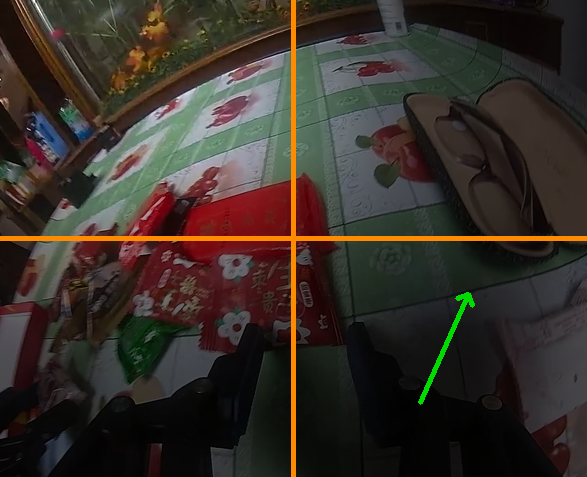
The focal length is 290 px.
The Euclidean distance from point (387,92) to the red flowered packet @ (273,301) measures 25cm.
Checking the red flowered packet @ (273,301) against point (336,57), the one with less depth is the red flowered packet @ (273,301).
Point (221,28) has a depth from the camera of 98cm.
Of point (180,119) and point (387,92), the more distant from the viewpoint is point (180,119).
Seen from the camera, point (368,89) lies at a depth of 27cm.
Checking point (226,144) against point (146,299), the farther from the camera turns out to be point (226,144).
